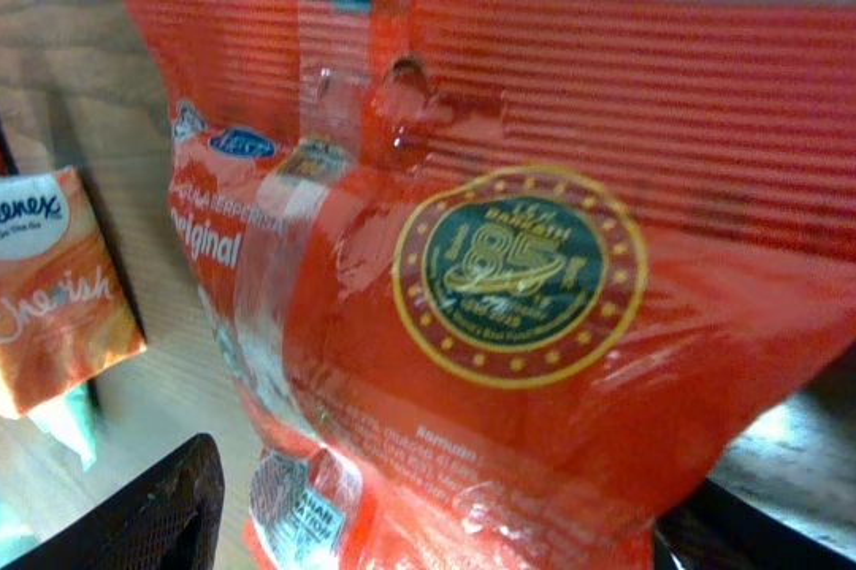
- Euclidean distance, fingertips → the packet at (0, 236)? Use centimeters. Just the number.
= 15
